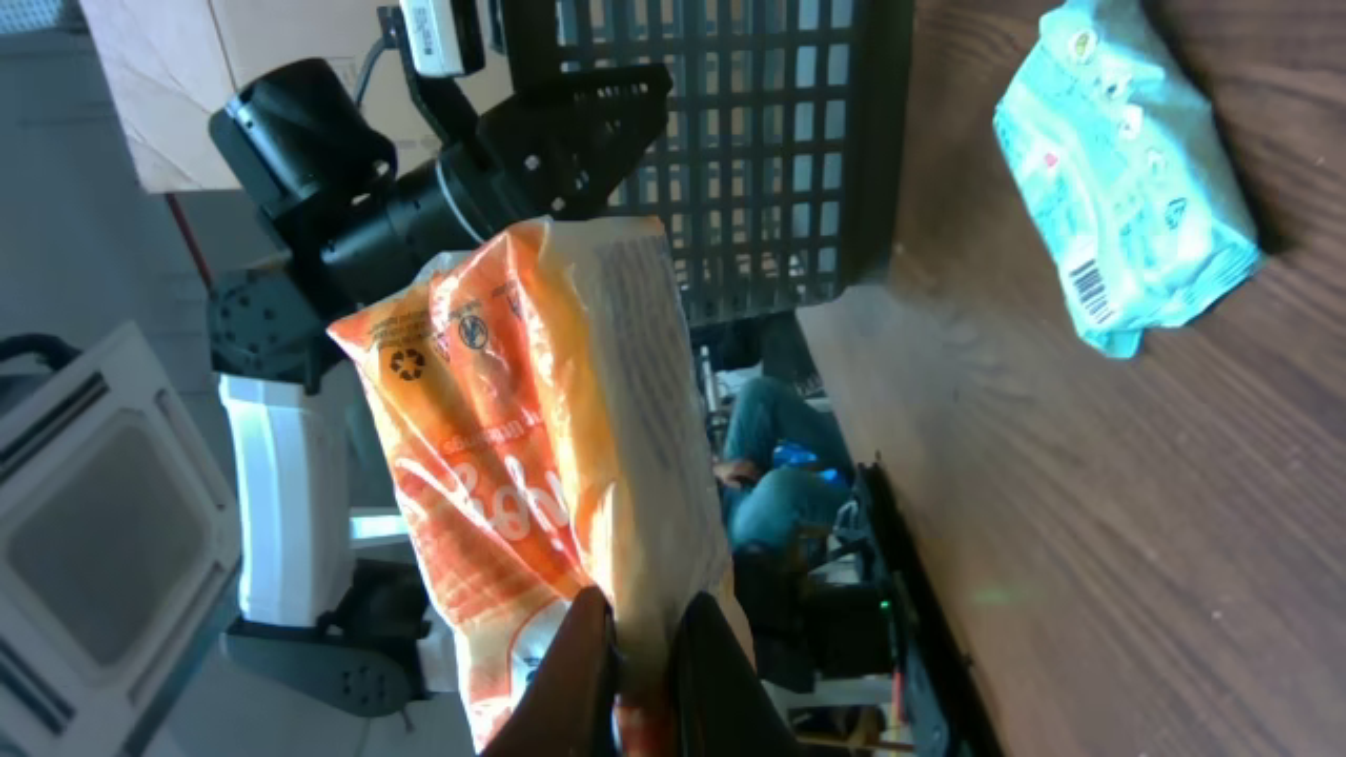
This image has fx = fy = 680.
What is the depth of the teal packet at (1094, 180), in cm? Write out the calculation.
True span ≈ 7.4 cm
Edges: (1028, 208), (1214, 131)
Apparent span = √((1214 - 1028)² + (208 - 131)²) = 201 px
Depth = focal length × true span / apparent span = 680 × 7.4 / 201 = 25.0 cm
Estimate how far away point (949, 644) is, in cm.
46.1
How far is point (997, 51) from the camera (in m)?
0.35
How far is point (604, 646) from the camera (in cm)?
7.4
